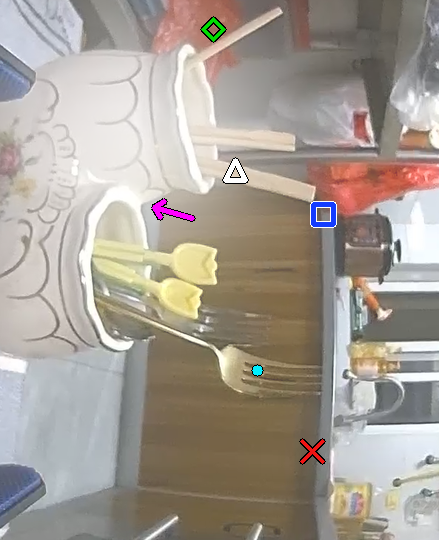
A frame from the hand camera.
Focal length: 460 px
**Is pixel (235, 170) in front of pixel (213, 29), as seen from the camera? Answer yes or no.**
yes

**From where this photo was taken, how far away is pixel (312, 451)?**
1495 mm

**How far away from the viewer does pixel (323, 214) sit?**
1730 mm

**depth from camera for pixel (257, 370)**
259 mm

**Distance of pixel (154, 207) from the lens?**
1892 mm

